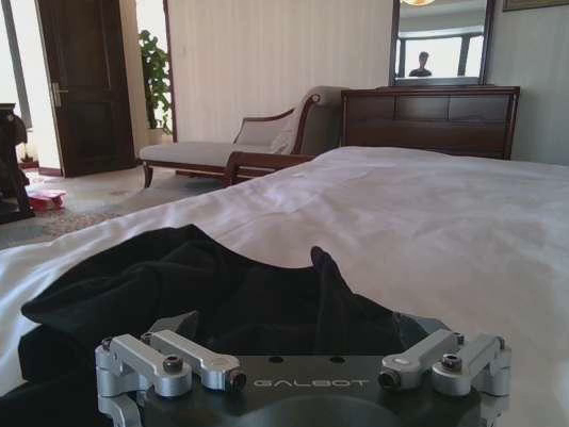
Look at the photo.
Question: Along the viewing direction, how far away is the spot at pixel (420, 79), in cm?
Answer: 326.4 cm

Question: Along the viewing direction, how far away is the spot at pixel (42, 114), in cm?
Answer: 428.4 cm

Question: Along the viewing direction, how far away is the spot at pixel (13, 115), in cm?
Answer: 286.9 cm

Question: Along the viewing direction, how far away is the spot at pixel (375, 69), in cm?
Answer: 344.1 cm

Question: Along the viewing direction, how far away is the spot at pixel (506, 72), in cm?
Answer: 300.8 cm

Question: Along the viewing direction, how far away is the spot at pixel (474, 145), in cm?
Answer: 277.2 cm

